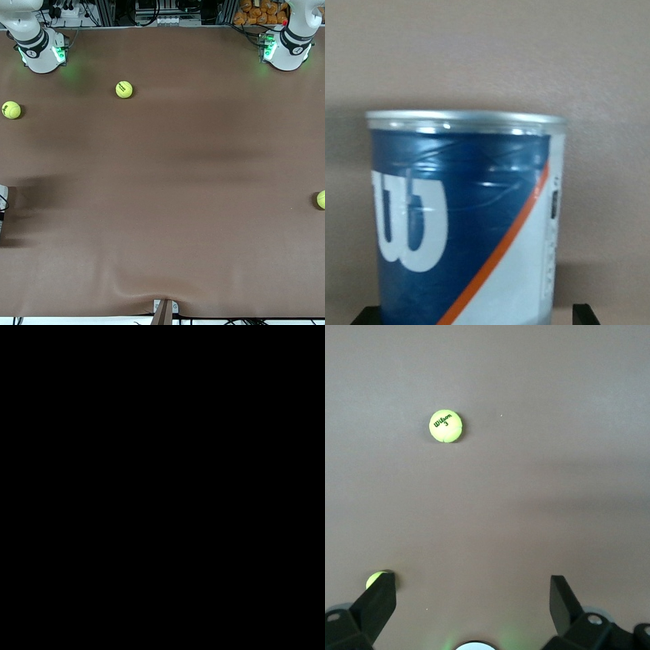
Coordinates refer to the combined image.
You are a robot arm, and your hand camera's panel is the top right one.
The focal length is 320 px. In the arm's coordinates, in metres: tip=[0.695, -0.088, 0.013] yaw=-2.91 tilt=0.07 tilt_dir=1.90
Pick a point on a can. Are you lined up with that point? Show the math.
Can: at (468, 242)
Spot straight below the gripper: (478, 310)
Offset right in the picture ≈ 0.001 m
Offset up in the picture ≈ 0.055 m
Picture right, in the arm's axes = (cos(yaw), sin(yaw)) = (cos(-2.91), sin(-2.91)) = (-0.973, -0.230)
Picture up, in the arm's axes = (-sin(yaw), cos(yaw)) = (0.230, -0.973)
Move = offset right · picture right + offset up · picture up = 0.001 · (-0.973, -0.230) + 0.055 · (0.230, -0.973) = (0.012, -0.054) m
Goal = tip + move = (0.695, -0.088) + (0.012, -0.054) = (0.707, -0.142) m
Length of the move = √(0.012² + (-0.054)²) = 0.055 m
Lined up (within 0.02 m)? 0.055 ≥ 0.02, so no
